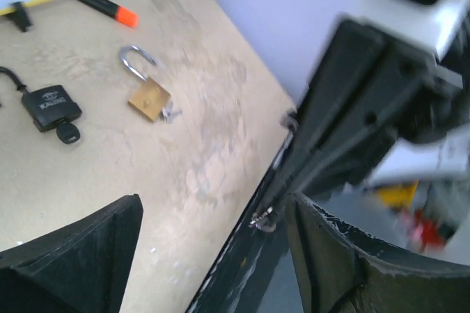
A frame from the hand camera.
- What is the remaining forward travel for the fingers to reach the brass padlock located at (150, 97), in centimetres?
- Roughly 31.7cm.
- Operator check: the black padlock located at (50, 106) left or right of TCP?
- I'd say left.
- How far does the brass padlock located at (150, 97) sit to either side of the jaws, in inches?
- 4.9in left.
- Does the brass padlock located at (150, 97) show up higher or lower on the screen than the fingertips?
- The brass padlock located at (150, 97) is higher in the photo.
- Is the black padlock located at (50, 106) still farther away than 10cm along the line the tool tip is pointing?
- yes
